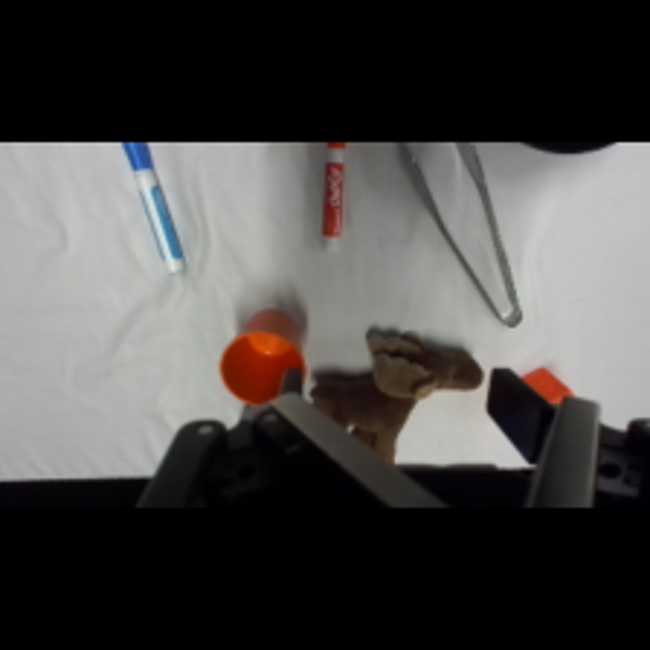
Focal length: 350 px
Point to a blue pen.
(155, 204)
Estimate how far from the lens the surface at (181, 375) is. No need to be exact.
around 40 cm
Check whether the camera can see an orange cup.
yes
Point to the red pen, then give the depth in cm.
(335, 192), 31 cm
